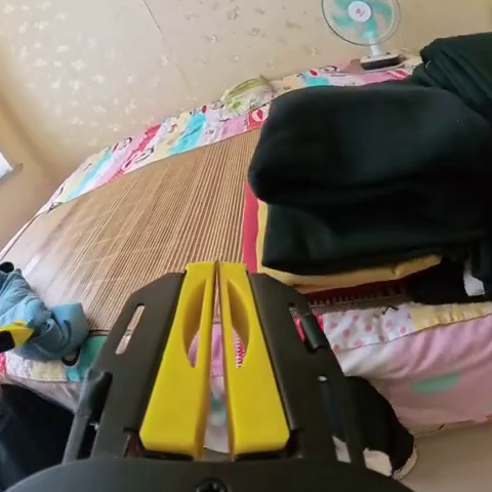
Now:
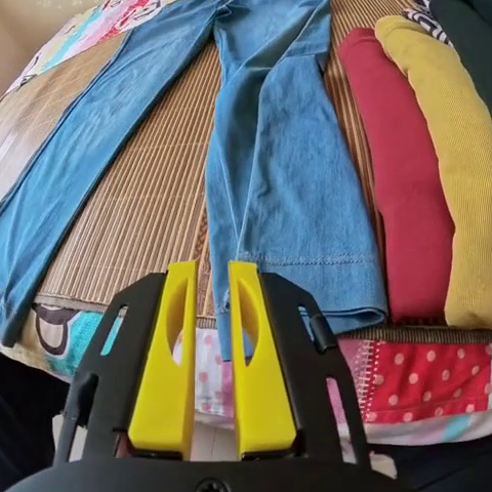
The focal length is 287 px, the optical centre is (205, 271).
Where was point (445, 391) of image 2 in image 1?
hidden
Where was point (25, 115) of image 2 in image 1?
[54, 232]
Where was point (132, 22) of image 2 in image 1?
[134, 164]
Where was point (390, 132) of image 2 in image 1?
[249, 218]
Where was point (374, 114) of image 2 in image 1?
[246, 211]
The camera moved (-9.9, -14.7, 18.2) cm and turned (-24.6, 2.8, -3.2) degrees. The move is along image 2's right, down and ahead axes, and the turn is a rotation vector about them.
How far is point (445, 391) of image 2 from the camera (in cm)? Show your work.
Match in image 1: hidden, so can't triangulate
Depth by eye ~ 16.4 cm
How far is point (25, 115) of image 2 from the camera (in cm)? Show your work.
Match in image 1: (54, 232)
Lens distortion: too large to triangulate
Depth by eye ~ 66.8 cm
